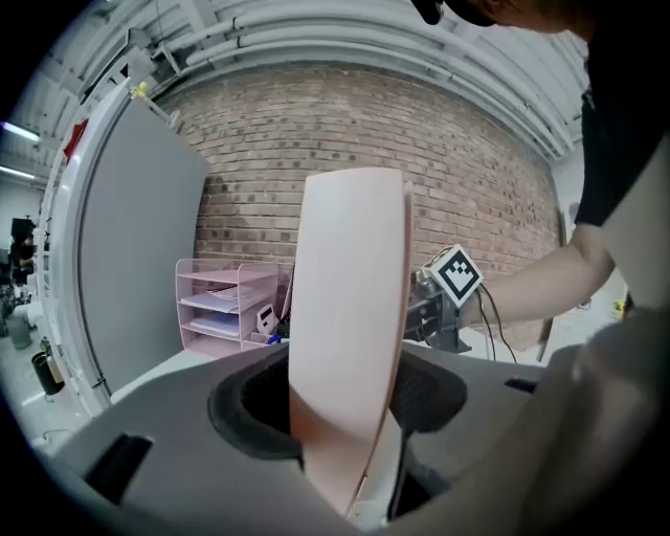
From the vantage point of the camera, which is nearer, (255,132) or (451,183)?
(255,132)

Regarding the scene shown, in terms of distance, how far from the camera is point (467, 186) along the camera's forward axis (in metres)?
0.715

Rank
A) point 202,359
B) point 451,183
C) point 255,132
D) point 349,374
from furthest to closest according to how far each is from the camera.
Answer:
point 451,183 > point 255,132 > point 202,359 > point 349,374

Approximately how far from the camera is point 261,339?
40.9cm

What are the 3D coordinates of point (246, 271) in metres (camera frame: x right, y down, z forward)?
(-0.241, 0.019, 0.391)

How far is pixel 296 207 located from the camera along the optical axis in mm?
668

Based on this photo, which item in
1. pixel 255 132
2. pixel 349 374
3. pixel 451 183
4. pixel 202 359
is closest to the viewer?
pixel 349 374

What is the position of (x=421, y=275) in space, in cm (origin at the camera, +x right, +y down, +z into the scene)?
(13.8, 1.8, 23.9)

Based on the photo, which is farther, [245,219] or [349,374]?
[245,219]

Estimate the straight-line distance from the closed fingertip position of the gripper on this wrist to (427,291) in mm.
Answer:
166

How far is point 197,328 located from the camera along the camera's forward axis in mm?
359

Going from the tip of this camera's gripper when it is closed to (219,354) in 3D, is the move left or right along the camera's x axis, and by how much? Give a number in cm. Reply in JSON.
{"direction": "left", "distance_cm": 35.2}

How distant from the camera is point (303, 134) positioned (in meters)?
0.658

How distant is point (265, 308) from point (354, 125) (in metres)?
0.962

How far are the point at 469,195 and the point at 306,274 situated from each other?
1.105 m

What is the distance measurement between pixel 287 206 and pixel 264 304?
1.395 ft

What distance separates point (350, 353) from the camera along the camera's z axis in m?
0.053

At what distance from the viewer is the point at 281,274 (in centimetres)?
66.8

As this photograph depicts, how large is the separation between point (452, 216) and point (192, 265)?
1155 mm

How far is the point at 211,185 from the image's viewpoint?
637mm

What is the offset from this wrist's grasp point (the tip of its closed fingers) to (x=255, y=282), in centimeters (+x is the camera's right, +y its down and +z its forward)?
(-25.5, 0.1, 34.4)

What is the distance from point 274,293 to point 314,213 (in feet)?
2.122

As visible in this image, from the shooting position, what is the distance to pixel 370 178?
0.061m

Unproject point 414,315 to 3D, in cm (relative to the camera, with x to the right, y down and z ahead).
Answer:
(11.0, 7.3, 20.5)

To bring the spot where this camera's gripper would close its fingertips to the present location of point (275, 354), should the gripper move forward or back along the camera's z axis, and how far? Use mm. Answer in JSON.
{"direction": "back", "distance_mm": 45}

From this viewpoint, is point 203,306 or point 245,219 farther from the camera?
point 245,219

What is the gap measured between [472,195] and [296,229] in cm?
101.4
